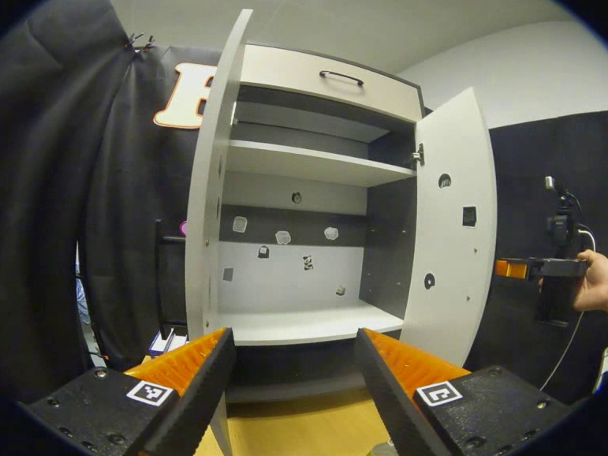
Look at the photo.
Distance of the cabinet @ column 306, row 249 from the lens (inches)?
30.2

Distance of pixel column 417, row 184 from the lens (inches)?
23.1

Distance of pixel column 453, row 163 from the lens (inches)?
18.3

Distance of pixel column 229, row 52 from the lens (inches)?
7.7

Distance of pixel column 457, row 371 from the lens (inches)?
3.2

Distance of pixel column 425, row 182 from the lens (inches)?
21.8

